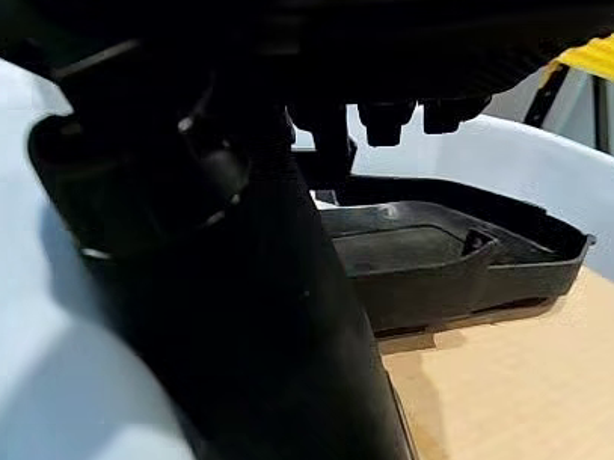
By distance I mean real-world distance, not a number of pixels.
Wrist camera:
Operator: Determine the distance from pixel x=281, y=139 to pixel x=486, y=252.
Robot: roughly 12.5 cm
Operator: How far is pixel x=98, y=234 from me, looking through this camera?
Robot: roughly 6.5 cm
Operator: Between pixel x=316, y=318 and pixel x=486, y=252, how much farther out is the latter?
Robot: roughly 9.5 cm
